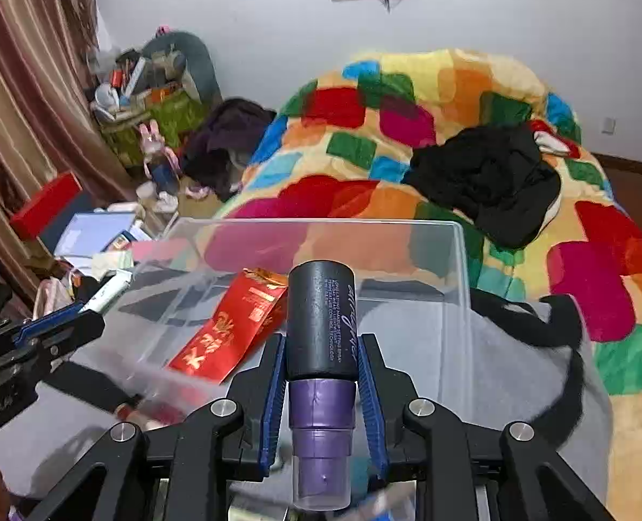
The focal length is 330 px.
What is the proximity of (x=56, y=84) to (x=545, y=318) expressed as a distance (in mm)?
2174

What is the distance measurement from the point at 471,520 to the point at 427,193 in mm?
539

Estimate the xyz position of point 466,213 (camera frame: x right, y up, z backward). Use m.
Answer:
(0.246, 0.081, -0.523)

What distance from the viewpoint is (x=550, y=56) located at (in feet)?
3.592

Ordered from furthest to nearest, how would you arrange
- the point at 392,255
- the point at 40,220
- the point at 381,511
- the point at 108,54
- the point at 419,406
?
1. the point at 108,54
2. the point at 40,220
3. the point at 392,255
4. the point at 381,511
5. the point at 419,406

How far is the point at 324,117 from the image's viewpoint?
742 millimetres

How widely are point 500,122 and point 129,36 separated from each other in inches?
84.70

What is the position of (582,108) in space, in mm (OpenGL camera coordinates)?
(1380, 801, -1206)

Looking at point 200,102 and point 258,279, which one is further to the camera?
point 200,102

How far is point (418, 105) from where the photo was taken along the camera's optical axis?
0.723 m

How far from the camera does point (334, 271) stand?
12.4 centimetres

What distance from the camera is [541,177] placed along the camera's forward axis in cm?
51.5

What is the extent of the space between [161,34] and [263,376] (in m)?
2.153

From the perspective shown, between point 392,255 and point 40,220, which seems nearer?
point 392,255

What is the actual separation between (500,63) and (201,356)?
2.939 feet

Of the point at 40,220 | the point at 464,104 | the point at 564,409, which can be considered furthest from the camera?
the point at 40,220

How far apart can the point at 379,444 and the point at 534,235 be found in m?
0.528

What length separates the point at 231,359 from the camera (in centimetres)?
25.2

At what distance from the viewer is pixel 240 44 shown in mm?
1491

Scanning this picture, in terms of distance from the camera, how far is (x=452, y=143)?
64.5cm

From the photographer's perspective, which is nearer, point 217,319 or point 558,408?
point 558,408

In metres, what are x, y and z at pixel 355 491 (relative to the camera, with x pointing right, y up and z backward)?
(0.019, -0.128, -0.151)

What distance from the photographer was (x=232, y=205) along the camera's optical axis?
596 mm
